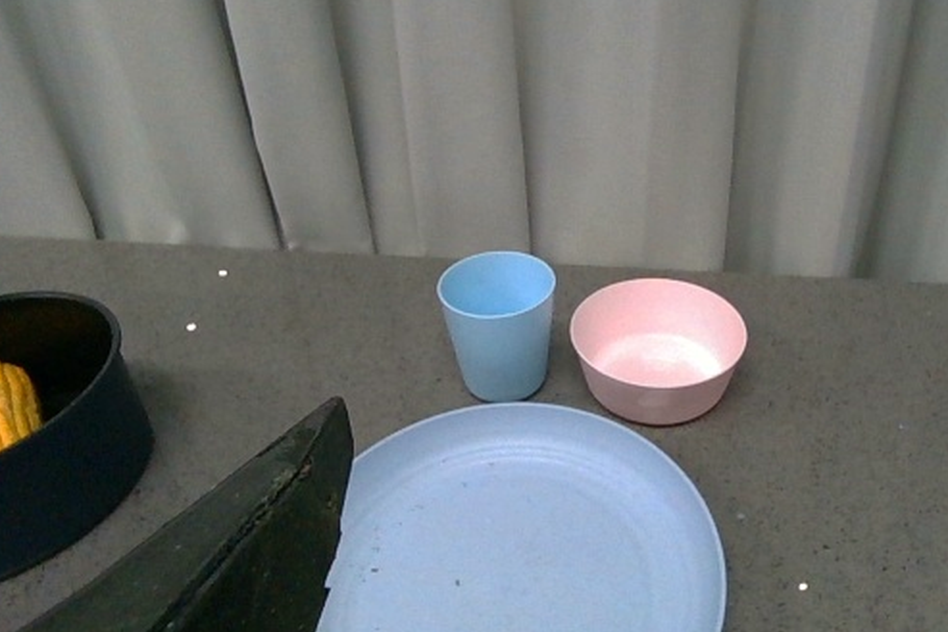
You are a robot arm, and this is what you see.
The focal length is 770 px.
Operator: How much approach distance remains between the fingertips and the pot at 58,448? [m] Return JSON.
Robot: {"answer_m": 0.222}
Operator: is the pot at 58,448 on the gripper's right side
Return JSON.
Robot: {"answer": false}
